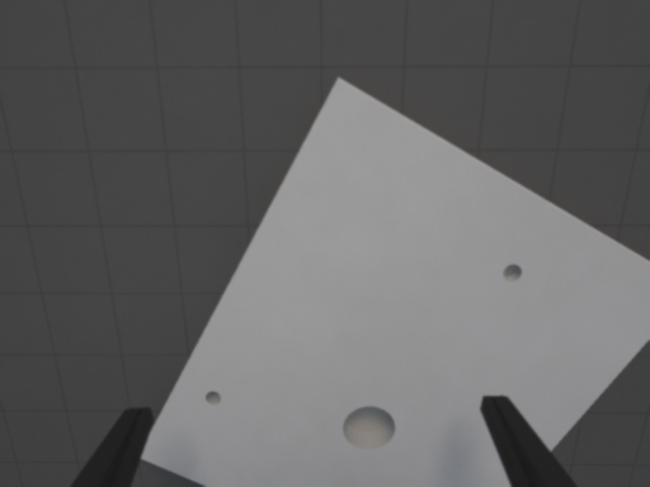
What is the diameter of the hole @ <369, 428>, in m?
0.017 meters

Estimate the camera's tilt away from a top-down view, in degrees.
18 deg

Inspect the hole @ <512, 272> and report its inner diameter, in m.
0.005 meters

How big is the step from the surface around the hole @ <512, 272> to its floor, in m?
0.004 meters

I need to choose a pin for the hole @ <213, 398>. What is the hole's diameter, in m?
0.005 meters

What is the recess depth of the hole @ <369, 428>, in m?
0.009 meters

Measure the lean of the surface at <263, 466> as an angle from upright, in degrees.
90 deg

